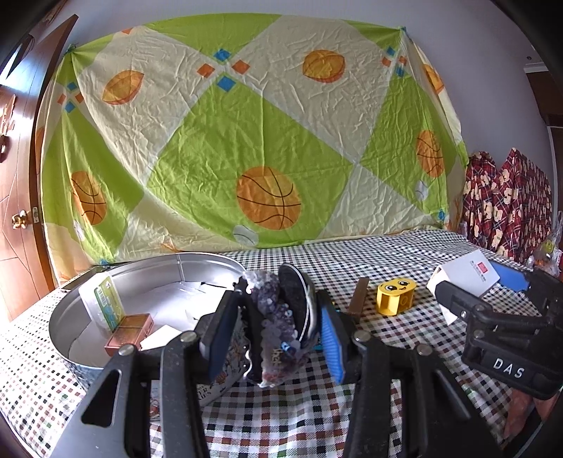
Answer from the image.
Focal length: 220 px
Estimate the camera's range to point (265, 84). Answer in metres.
Roughly 0.432 metres.
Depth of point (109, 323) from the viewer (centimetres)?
Looks like 18.7 centimetres.
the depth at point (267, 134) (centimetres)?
Point (267, 134) sits about 46.6 centimetres away.
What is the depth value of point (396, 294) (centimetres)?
Approximately 23.0 centimetres.
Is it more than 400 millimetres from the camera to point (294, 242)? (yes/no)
Yes
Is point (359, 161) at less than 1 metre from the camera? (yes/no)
Yes
